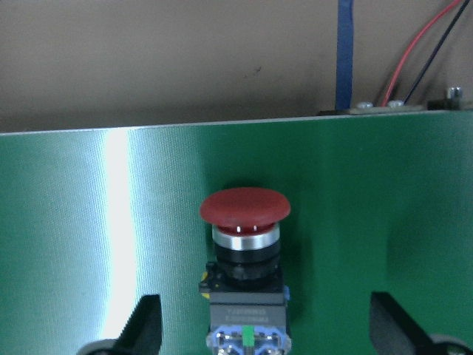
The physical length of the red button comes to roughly 3.9 centimetres.
